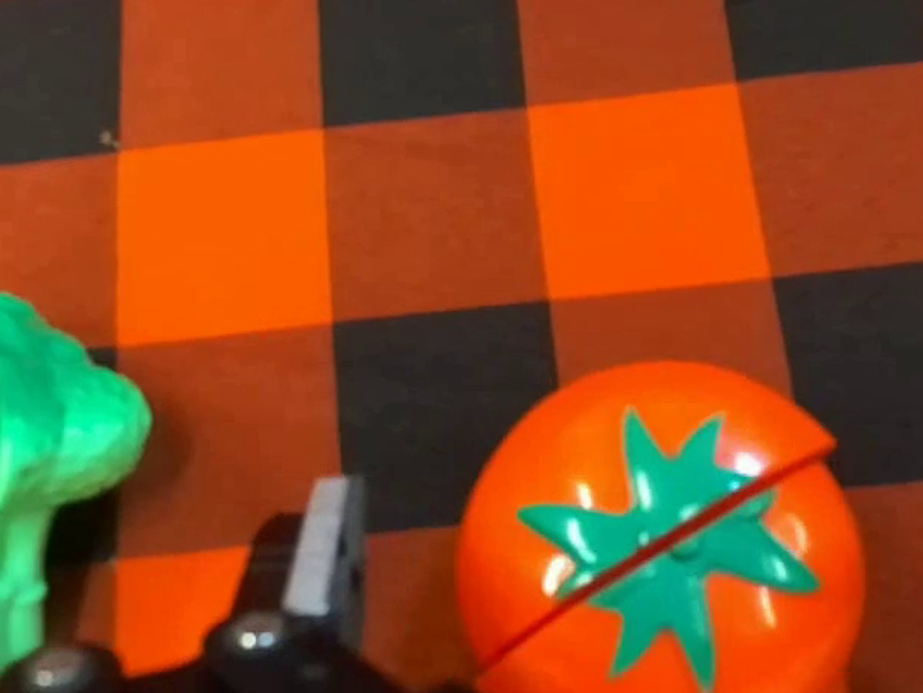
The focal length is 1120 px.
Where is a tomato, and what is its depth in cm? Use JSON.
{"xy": [660, 629], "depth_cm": 14.2}
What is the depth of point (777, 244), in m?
0.21
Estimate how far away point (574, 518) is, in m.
0.15
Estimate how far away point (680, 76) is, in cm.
21.8
